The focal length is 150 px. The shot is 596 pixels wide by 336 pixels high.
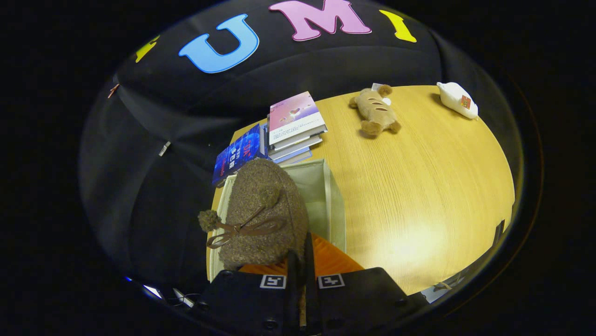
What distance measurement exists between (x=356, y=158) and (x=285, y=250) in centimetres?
34.9

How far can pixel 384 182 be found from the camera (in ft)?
1.070

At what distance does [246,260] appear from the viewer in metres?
0.086

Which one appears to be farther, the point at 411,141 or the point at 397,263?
the point at 411,141

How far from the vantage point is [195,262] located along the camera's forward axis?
547 millimetres

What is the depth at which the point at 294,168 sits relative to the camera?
0.238 meters

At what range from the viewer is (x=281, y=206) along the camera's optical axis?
0.127 m

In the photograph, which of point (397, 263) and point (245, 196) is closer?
point (245, 196)

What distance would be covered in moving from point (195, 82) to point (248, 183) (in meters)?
0.721

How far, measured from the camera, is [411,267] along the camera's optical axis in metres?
0.196

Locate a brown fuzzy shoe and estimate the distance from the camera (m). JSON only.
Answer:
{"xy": [266, 210], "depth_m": 0.121}

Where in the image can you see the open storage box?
(331, 200)

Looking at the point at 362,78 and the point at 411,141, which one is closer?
the point at 411,141

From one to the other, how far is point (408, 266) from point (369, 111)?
46.5 cm

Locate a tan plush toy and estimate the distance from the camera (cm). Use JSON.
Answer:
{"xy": [375, 112], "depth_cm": 36.5}

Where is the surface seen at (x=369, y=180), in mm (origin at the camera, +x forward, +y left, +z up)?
(345, -162, -19)

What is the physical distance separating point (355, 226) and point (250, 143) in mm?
425

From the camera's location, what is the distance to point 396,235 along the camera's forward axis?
0.829 ft

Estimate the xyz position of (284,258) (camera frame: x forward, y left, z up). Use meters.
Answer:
(0.095, 0.013, -0.070)

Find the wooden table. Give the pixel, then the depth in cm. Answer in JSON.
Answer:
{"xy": [419, 186], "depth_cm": 28.2}

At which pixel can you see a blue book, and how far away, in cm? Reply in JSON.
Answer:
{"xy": [237, 156], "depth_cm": 49.3}

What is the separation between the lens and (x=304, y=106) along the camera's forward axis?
0.443 m
